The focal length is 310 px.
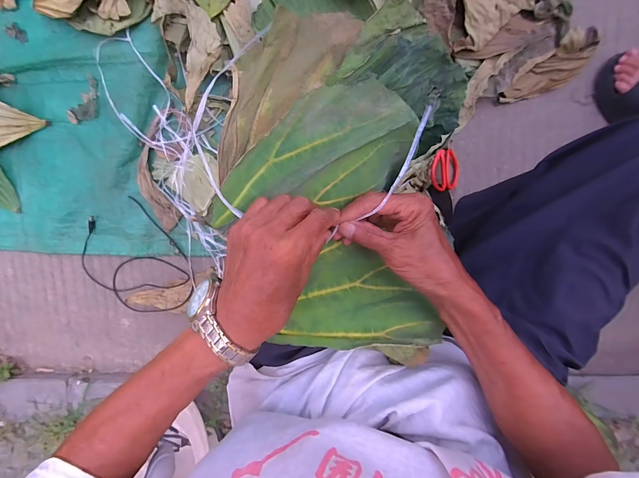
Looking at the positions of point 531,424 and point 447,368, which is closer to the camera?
point 531,424

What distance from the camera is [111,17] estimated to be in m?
0.614

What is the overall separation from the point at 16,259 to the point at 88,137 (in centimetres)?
36.4

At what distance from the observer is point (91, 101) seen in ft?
2.138

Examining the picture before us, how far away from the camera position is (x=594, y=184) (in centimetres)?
33.9

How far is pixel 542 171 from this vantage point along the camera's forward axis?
1.307ft

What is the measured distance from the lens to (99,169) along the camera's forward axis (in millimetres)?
682

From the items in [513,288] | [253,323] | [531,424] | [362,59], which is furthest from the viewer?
[513,288]

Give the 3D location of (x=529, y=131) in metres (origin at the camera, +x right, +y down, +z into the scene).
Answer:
(0.463, -0.239, 0.706)

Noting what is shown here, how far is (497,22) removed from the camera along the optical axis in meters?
0.625

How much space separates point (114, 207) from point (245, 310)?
642 mm

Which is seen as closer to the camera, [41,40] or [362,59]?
[362,59]

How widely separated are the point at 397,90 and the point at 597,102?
68.2 centimetres

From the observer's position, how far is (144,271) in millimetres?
740

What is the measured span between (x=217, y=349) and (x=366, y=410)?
160mm

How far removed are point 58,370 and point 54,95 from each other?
666mm

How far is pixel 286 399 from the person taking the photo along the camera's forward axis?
329 millimetres

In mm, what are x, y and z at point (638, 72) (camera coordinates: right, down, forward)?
(631, -332, 640)

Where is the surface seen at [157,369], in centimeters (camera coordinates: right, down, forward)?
(-12.9, 10.4, 24.7)

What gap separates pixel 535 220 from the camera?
1.234 feet

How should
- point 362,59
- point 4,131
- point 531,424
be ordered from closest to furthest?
point 362,59
point 531,424
point 4,131

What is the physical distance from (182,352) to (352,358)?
170 mm

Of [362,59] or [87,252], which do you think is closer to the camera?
[362,59]
